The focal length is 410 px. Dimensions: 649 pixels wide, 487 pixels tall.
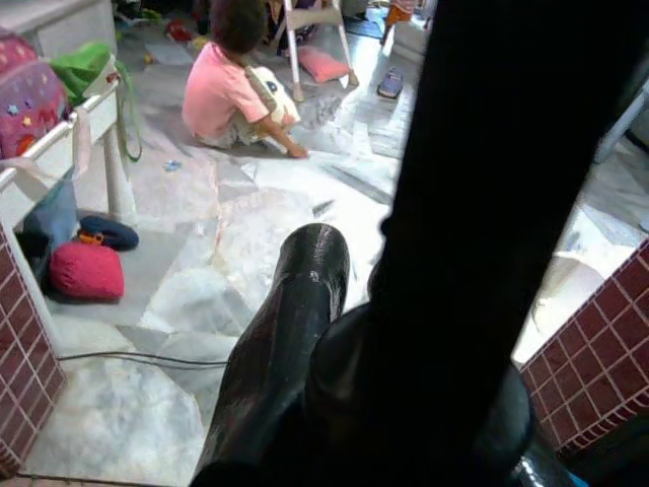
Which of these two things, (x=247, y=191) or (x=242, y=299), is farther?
(x=247, y=191)

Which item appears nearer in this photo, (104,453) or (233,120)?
(104,453)

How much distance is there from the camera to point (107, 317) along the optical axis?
34.88 inches

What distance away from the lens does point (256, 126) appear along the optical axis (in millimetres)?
1409

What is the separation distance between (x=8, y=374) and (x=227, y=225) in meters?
0.647

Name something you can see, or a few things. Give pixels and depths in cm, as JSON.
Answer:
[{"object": "person", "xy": [232, 91], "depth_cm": 130.1}]

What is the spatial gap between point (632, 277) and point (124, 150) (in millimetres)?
1045

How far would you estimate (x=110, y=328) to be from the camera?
86.9cm

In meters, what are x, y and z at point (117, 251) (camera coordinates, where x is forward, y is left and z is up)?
(1.016, 0.520, -0.022)

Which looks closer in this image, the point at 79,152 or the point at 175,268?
the point at 79,152

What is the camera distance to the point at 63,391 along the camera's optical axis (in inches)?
29.75

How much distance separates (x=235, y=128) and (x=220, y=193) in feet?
0.930

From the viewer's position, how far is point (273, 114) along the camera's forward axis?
1399 mm

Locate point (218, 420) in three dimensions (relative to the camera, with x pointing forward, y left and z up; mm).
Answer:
(71, 19, -31)

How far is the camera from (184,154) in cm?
137.9

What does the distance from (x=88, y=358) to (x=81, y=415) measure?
0.384 feet

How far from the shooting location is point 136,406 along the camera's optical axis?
76.6 cm

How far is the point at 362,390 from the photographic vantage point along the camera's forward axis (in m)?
0.057
